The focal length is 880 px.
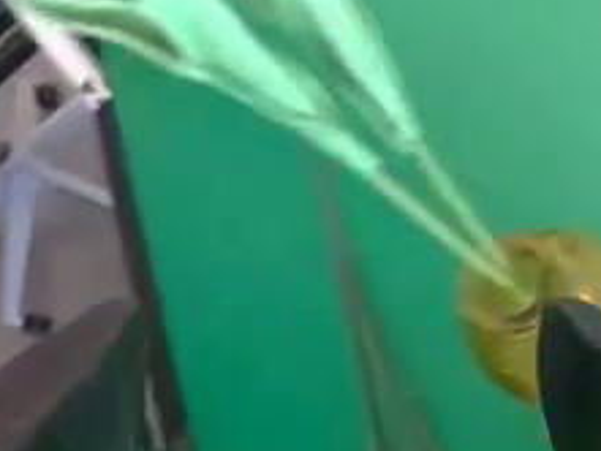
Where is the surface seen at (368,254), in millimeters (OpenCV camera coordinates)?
(36, 15, 473)

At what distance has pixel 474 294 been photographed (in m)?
0.29

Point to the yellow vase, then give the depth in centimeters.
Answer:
[501,338], 29.1 centimeters

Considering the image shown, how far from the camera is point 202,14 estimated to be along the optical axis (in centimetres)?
20.4

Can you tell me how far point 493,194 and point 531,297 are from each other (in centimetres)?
16.5

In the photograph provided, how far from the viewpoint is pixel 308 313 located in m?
0.48

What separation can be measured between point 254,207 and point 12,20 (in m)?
0.36

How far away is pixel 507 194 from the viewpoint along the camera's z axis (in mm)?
437

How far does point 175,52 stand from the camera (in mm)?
217

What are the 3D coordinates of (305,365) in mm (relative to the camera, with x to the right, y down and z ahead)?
(3, 74, 472)

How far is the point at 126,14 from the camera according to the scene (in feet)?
0.71

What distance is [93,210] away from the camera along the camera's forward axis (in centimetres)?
199.8

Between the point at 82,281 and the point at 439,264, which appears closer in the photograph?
the point at 439,264

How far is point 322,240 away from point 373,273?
4.1 centimetres

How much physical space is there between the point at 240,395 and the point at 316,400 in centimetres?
5.1

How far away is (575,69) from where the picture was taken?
1.435 feet

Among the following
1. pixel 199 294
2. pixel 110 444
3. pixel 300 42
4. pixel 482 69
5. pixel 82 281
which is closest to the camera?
pixel 110 444
